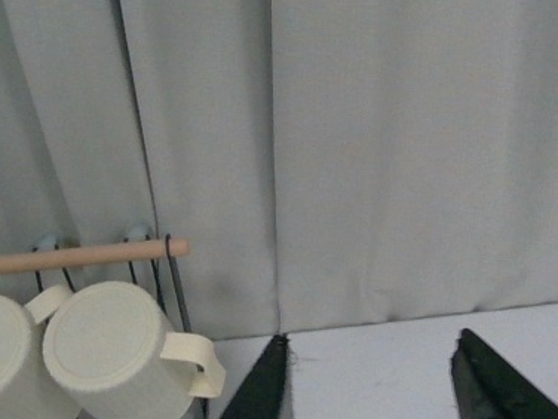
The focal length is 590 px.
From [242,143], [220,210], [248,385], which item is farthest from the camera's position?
[220,210]

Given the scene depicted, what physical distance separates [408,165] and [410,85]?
0.069 meters

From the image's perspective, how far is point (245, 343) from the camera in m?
0.581

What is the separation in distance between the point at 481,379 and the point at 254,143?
369 millimetres

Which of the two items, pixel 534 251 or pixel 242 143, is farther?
pixel 534 251

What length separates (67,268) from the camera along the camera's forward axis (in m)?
0.441

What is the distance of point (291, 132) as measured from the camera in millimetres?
429

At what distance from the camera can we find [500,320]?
0.587 meters

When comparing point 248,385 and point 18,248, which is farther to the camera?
point 18,248

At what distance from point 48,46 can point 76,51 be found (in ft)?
0.056

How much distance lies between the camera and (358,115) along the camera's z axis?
0.427 meters

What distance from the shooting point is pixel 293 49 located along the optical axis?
15.51 inches

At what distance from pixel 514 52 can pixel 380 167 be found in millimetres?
127

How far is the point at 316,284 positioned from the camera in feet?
1.752

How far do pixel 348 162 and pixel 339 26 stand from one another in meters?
0.106

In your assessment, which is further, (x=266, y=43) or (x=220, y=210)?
(x=220, y=210)

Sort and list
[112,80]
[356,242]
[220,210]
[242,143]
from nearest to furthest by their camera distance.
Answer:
[112,80], [242,143], [220,210], [356,242]

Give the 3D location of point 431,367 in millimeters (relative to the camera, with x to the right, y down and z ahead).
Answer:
(140, 146, 540)

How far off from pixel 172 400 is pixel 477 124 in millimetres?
302

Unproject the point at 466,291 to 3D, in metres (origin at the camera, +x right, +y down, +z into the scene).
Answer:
(0.183, 0.080, 0.569)

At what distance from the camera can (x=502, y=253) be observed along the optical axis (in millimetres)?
537

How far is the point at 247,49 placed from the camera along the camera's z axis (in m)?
0.400

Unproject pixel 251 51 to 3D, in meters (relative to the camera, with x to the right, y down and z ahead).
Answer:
(-0.018, -0.107, 0.401)
